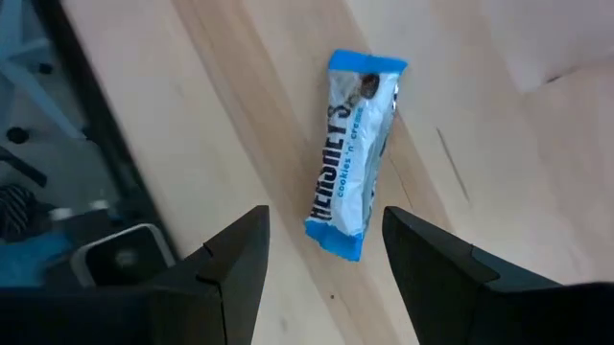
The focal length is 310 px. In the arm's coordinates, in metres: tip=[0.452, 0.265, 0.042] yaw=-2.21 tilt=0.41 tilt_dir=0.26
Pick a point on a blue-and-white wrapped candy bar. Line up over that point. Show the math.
Blue-and-white wrapped candy bar: at (352, 154)
Where the gripper would land: (348, 209)
Offset right in the picture ≈ 0.000 m
Offset up in the picture ≈ 0.023 m
Picture right, in the arm's axes = (cos(yaw), sin(yaw)) = (cos(-2.21), sin(-2.21)) = (-0.597, -0.803)
Picture up, in the arm's axes = (-sin(yaw), cos(yaw)) = (0.803, -0.597)
Move = offset right × picture right + offset up × picture up = 0.000 × (-0.597, -0.803) + 0.023 × (0.803, -0.597) = (0.018, -0.014) m
New position = tip + move = (0.452, 0.265) + (0.018, -0.014) = (0.470, 0.251) m
Distance to move = √(0.018² + (-0.014)²) = 0.023 m
Already lined up (within 0.02 m)? 0.023 ≥ 0.02, so no
